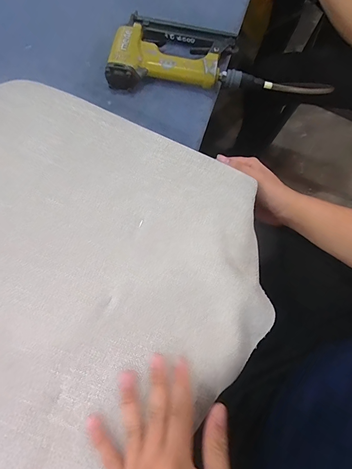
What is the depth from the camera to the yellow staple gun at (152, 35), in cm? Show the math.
Opposite edges: (110, 47), (219, 72)
True size parallel to the image plane: about 18.0 cm
Size in the image = sqrt((219 - 110)^2 + (72 - 47)^2) = 112 px
Focal length: about 300 px
Distance from the camera = focal length * true size / size in the image = 300 * 18.0 / 112 = 48.2 cm
